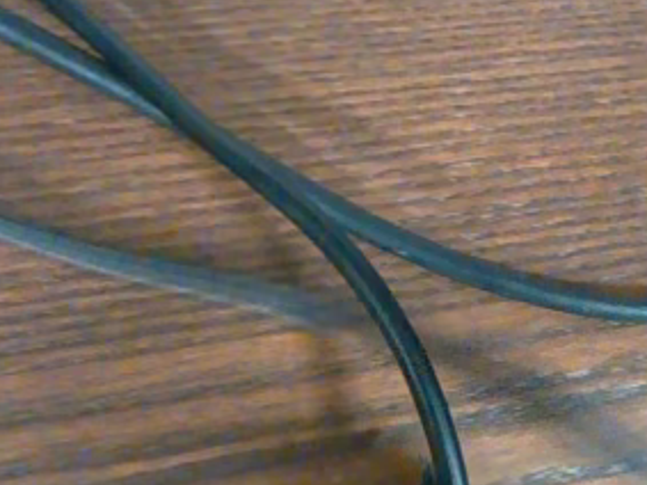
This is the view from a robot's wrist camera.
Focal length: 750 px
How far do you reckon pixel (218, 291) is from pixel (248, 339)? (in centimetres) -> Roughly 0.8 cm in a straight line.
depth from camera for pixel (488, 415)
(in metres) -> Roughly 0.104 m.
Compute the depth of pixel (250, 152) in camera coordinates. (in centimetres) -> Roughly 11.3 cm from the viewpoint.
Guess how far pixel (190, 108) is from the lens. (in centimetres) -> Estimated at 11.4 cm.
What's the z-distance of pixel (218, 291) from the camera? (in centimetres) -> I'd estimate 10.8 cm.
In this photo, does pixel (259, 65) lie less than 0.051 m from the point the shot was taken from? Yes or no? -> no
